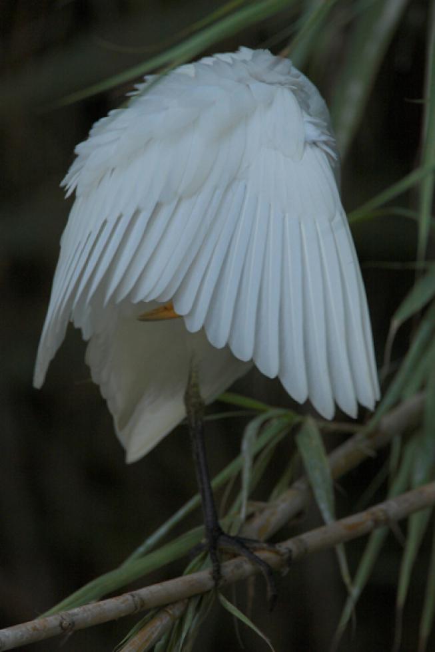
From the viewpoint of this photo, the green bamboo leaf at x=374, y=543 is 110.2 cm away.
